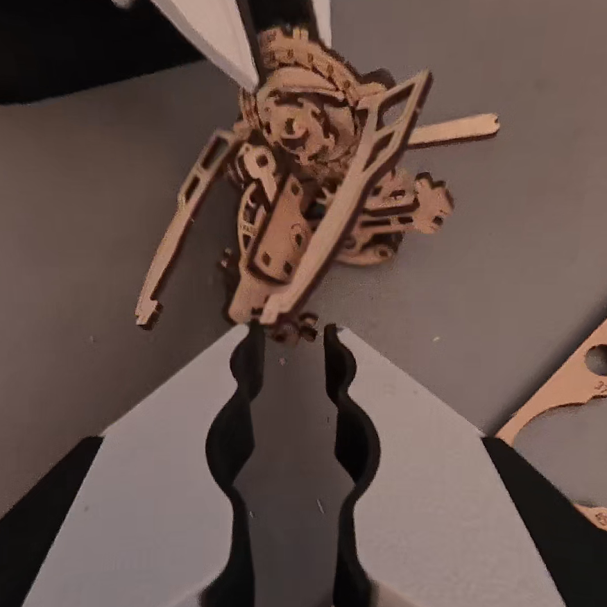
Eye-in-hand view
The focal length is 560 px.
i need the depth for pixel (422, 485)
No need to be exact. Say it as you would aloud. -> Eight centimetres.
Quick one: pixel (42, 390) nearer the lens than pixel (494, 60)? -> Yes.
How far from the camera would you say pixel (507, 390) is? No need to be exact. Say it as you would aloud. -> Seventeen centimetres.
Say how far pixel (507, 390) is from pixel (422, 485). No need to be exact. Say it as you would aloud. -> Ten centimetres.
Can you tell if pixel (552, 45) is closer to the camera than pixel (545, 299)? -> No.
